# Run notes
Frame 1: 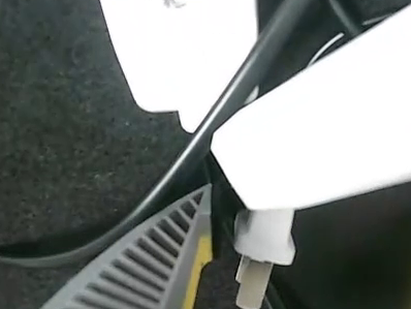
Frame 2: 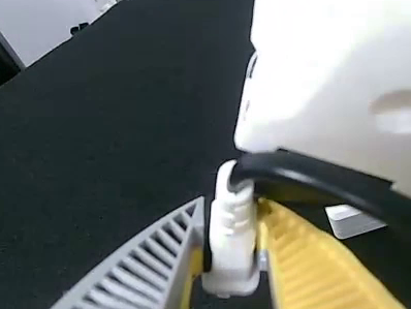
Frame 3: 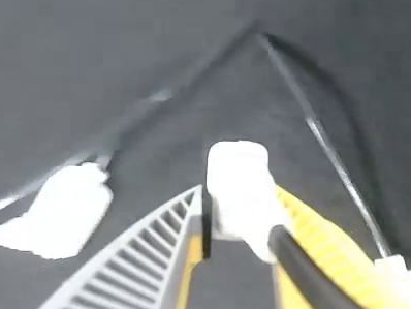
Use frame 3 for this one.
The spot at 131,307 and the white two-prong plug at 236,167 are 5.1 cm apart.
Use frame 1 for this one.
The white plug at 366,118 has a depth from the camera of 9.3 cm.
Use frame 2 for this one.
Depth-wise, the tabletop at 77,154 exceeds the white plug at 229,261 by 22.2 cm.
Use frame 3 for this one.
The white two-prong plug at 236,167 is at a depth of 12.9 cm.
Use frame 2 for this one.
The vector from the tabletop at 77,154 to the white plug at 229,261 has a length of 24.4 cm.
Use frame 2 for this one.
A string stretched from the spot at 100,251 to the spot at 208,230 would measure 16.7 cm.
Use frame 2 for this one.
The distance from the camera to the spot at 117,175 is 31.3 cm.
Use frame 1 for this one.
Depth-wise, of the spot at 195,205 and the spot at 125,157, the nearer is the spot at 195,205.
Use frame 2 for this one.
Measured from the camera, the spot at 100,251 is 27.4 cm away.
